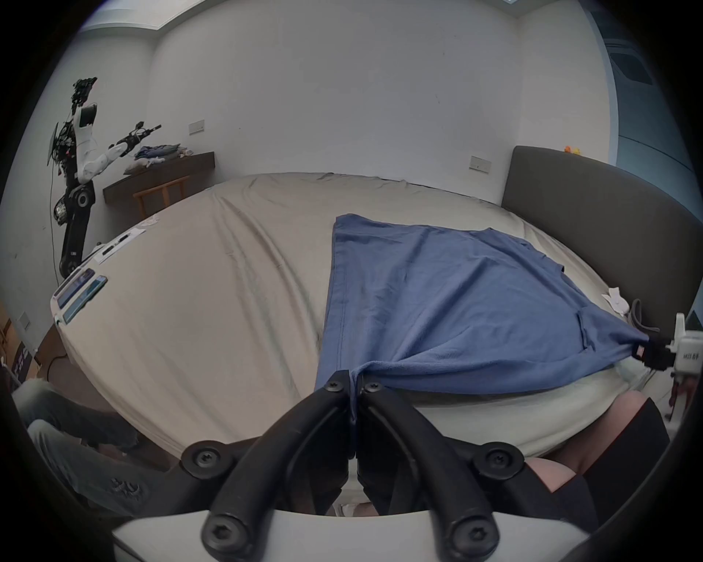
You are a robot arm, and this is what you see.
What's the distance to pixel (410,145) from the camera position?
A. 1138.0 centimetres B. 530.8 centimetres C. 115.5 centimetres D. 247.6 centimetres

C. 115.5 centimetres

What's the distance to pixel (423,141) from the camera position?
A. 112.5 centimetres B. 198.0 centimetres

A. 112.5 centimetres

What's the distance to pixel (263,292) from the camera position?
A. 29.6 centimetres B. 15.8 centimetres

A. 29.6 centimetres

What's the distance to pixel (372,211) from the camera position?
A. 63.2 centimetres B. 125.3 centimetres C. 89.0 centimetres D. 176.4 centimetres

A. 63.2 centimetres

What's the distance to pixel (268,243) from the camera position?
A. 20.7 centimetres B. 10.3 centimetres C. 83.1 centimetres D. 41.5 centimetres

D. 41.5 centimetres

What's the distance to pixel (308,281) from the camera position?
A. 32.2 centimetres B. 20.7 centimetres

A. 32.2 centimetres

